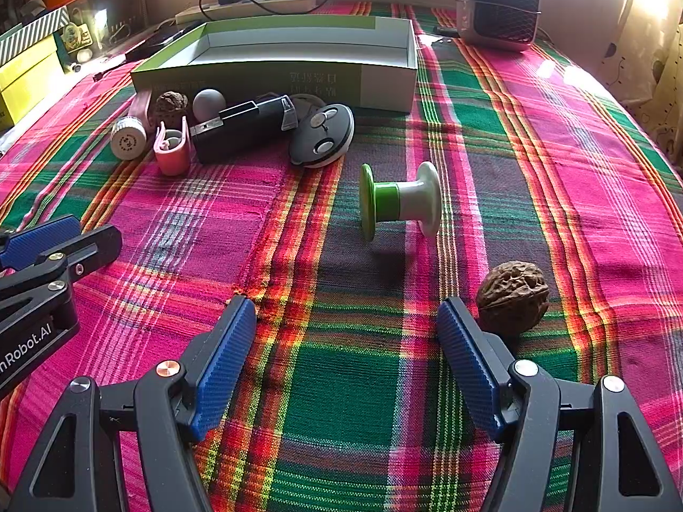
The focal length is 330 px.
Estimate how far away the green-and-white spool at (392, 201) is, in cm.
13.3
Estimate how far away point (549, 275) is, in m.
0.13
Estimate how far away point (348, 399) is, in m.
0.10
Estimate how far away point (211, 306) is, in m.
0.12
